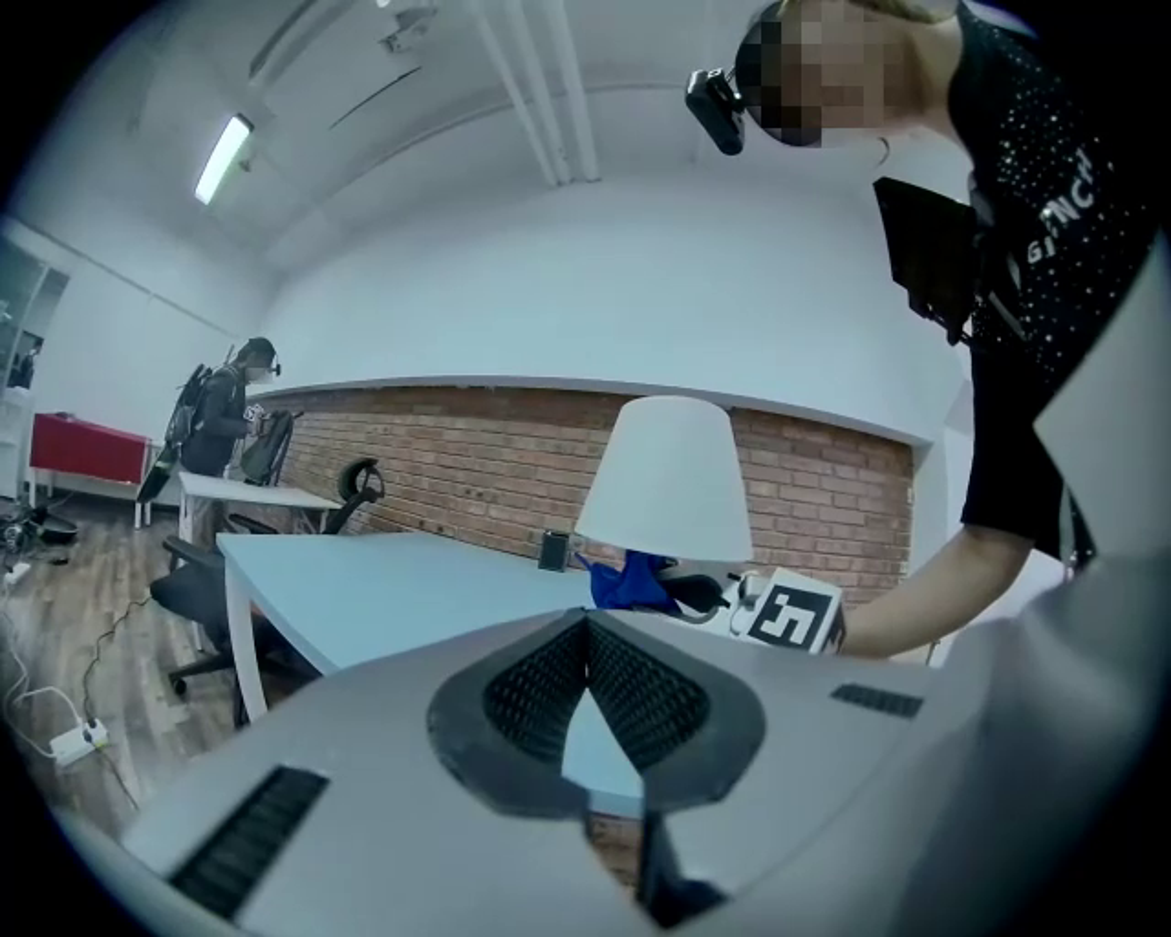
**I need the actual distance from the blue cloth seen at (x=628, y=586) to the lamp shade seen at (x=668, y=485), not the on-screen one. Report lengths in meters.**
Roughly 0.111 m.

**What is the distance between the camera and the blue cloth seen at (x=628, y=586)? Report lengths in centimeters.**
Roughly 27.0 cm.

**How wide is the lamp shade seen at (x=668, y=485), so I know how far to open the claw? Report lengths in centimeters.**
Roughly 16.3 cm.

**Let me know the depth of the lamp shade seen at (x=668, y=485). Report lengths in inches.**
Roughly 10.6 in.

